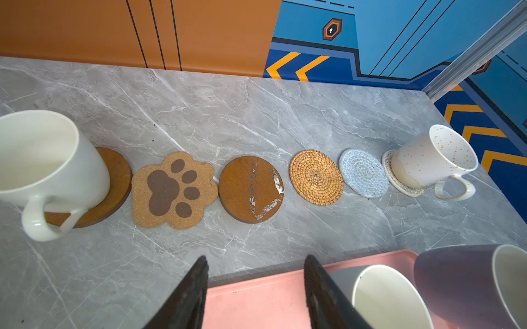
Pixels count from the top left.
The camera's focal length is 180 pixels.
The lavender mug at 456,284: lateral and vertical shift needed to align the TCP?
Jog 8.8 inches to the right and 4.7 inches down.
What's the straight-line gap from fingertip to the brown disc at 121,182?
10.3 inches, roughly.
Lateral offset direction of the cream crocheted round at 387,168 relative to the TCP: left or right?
Right, that's it.
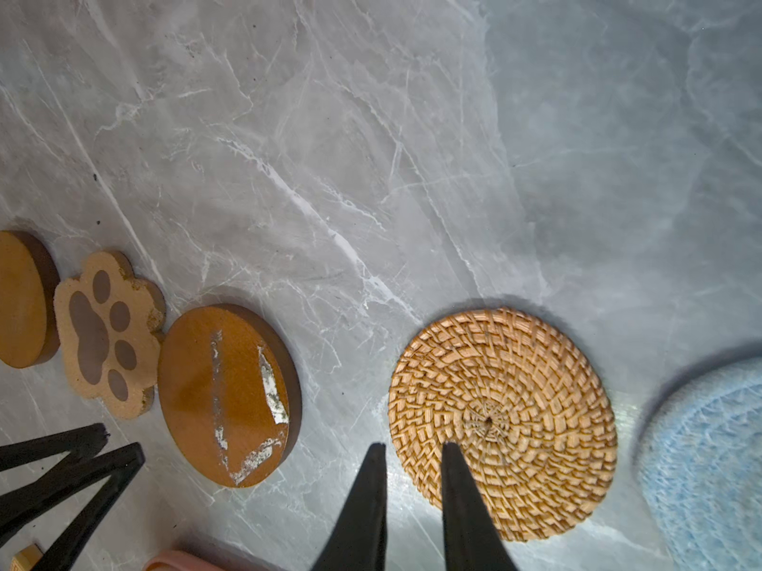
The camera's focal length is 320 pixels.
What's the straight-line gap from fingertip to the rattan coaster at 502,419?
2.8 inches, roughly.
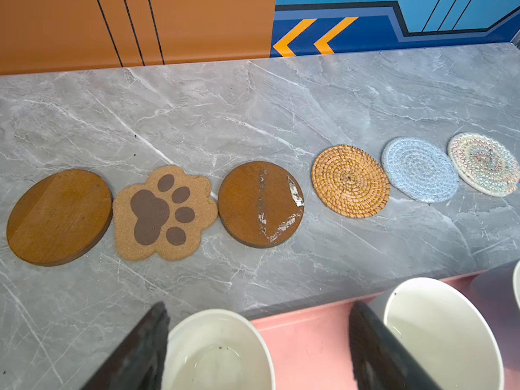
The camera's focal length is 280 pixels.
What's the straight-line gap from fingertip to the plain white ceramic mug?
8.6 inches, roughly.
